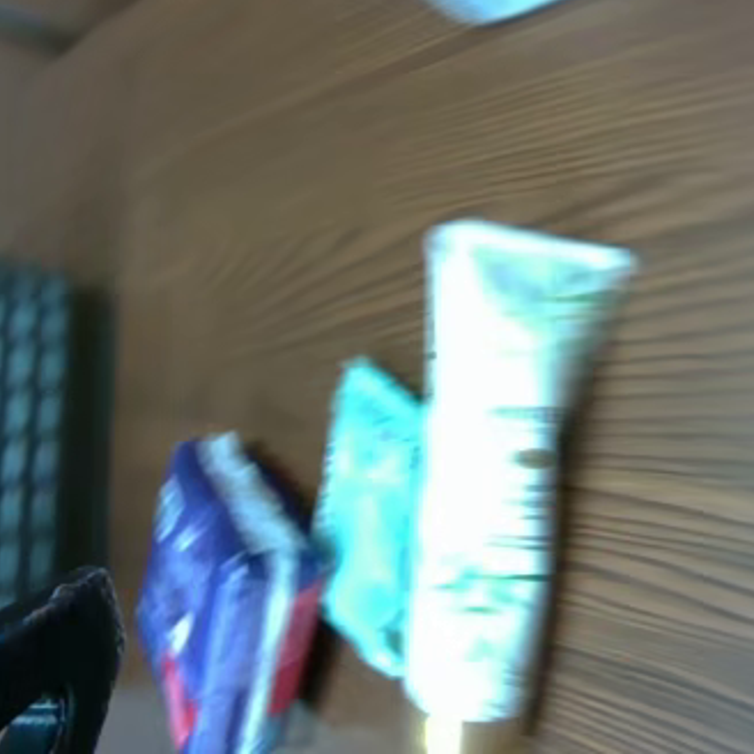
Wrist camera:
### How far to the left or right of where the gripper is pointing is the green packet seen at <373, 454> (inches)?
1.9 to the left

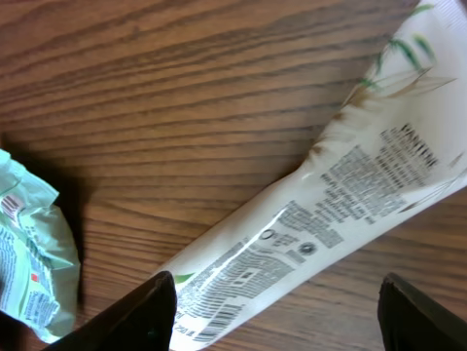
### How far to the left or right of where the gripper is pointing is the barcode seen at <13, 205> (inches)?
5.9 to the left

